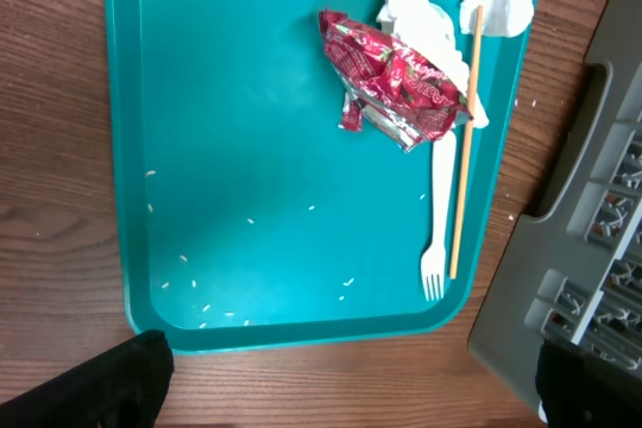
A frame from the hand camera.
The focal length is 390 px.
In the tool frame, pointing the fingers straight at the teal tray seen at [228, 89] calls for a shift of 3.5 in to the left and 1.3 in up.
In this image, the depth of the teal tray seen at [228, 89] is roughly 10.6 in.
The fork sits 10.4 in from the gripper's fingertips.
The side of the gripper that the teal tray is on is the left.
